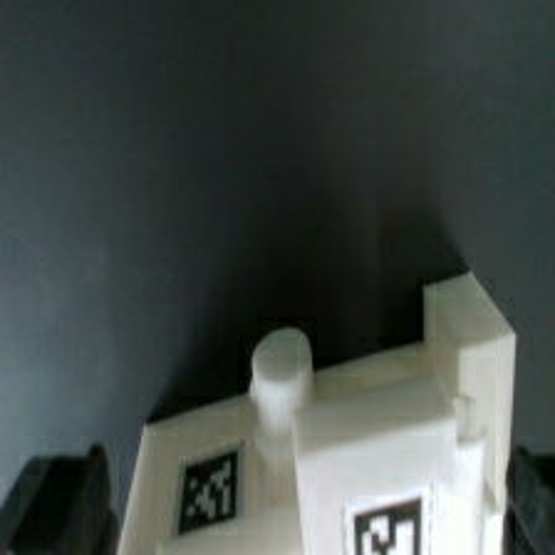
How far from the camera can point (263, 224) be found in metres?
0.150

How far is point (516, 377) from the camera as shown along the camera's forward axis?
17.7 centimetres

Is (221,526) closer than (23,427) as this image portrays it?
Yes

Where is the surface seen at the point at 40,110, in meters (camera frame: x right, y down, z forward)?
(-0.082, -0.031, 0.134)

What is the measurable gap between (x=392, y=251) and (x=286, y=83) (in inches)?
2.26

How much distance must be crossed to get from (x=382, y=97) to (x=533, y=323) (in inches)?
3.61

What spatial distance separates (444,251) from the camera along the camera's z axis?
0.159m

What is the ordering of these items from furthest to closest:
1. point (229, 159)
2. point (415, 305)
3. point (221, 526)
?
point (415, 305) > point (229, 159) > point (221, 526)

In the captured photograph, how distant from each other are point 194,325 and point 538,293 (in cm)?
14.5

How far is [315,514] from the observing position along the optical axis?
110 millimetres

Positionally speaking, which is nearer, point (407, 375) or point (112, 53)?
point (112, 53)

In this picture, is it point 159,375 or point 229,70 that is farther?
point 159,375

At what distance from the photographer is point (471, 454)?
108mm

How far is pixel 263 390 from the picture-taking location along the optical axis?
0.126 meters

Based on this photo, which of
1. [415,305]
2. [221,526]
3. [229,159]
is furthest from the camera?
[415,305]

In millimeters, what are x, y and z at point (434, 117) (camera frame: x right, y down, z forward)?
(57, -33, 146)

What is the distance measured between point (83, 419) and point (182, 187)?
0.072 m

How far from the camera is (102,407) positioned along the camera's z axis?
16.3cm

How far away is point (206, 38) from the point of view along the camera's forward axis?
0.134 metres

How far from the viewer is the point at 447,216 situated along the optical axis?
0.156 m

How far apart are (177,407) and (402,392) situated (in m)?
0.096

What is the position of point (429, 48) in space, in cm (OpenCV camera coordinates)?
(5.3, -4.5, 14.0)

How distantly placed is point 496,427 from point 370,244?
0.193 ft
